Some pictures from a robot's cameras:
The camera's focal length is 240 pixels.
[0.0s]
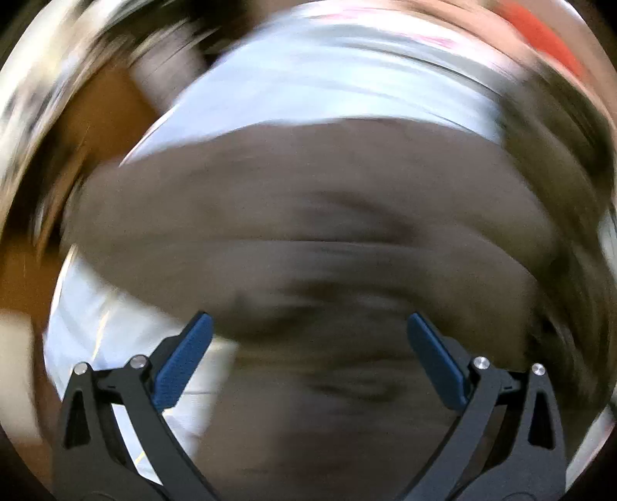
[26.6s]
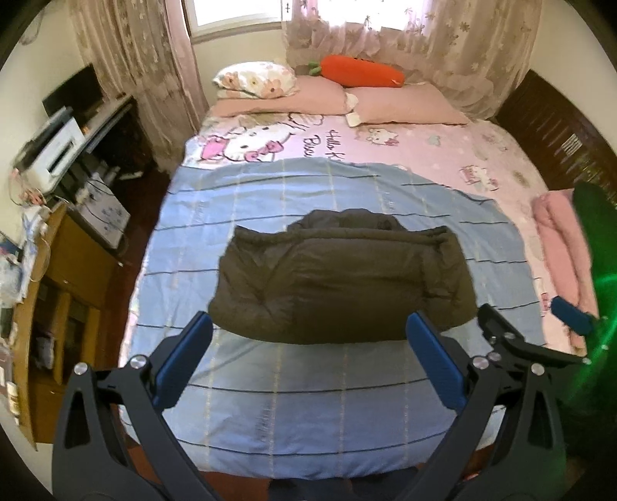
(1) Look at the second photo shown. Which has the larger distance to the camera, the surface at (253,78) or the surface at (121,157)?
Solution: the surface at (121,157)
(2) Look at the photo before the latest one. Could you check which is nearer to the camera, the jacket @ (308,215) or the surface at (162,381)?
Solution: the surface at (162,381)
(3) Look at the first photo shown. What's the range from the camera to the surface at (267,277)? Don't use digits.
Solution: sixteen centimetres
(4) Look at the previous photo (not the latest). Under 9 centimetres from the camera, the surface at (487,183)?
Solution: no
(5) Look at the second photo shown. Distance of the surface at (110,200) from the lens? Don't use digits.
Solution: one hundred five centimetres
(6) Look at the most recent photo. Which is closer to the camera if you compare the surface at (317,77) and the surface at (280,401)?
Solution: the surface at (280,401)
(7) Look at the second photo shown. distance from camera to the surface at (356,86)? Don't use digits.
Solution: one hundred one centimetres
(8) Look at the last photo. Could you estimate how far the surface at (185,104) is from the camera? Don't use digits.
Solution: one hundred eleven centimetres
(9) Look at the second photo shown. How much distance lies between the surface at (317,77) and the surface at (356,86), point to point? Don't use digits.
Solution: twenty-one centimetres
